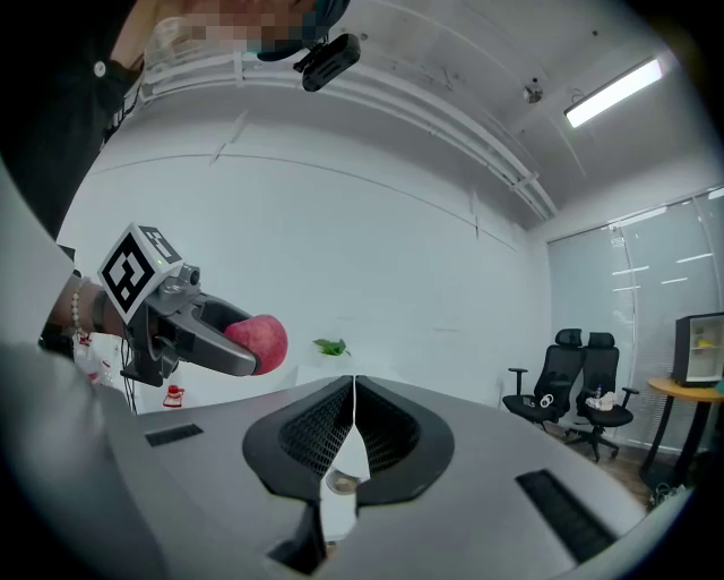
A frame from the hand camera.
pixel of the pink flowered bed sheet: Pink flowered bed sheet not visible.
